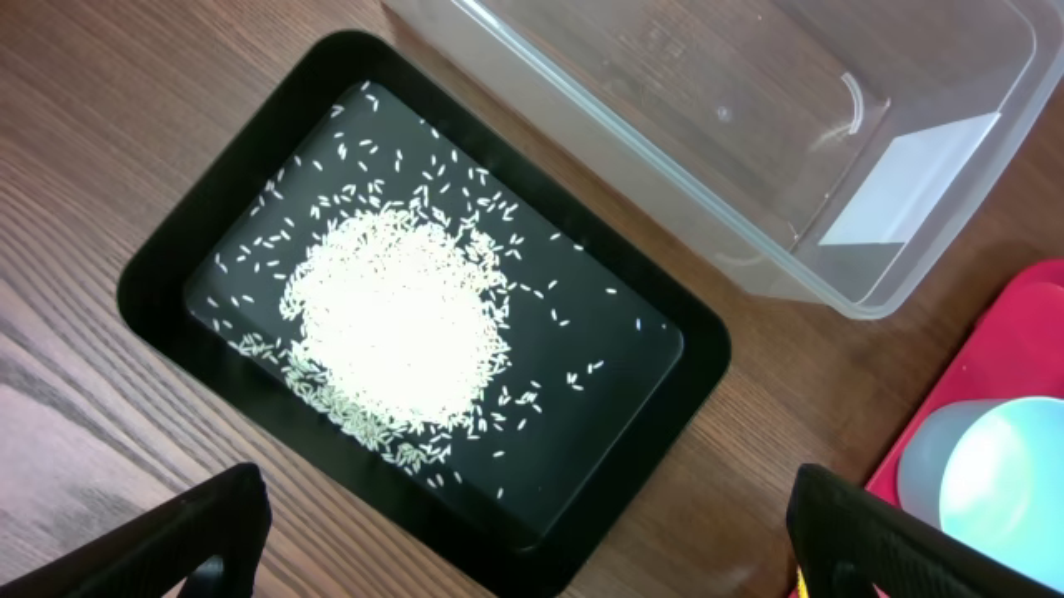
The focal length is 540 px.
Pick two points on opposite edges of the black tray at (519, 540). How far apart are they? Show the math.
Actual span ≈ 27.1 cm
Edges: (221, 156), (638, 489)
Apparent span = √((638 − 221)² + (489 − 156)²) = 534 px
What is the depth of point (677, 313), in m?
0.314
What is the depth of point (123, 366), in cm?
29.0
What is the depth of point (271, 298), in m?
0.297
